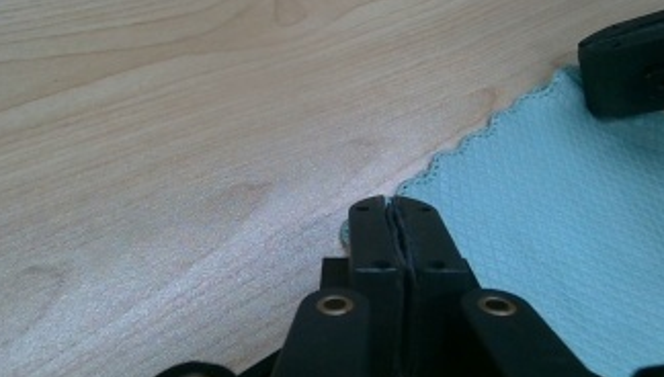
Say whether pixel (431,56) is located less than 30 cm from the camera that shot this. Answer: Yes.
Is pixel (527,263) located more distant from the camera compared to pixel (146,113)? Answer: No.
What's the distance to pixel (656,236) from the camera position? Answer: ~12.6 cm.
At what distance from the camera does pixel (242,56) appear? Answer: ~14.0 cm.
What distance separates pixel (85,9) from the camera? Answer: ~14.1 cm.
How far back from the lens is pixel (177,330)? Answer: ~9.7 cm.
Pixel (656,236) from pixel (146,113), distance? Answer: ~15.0 cm.
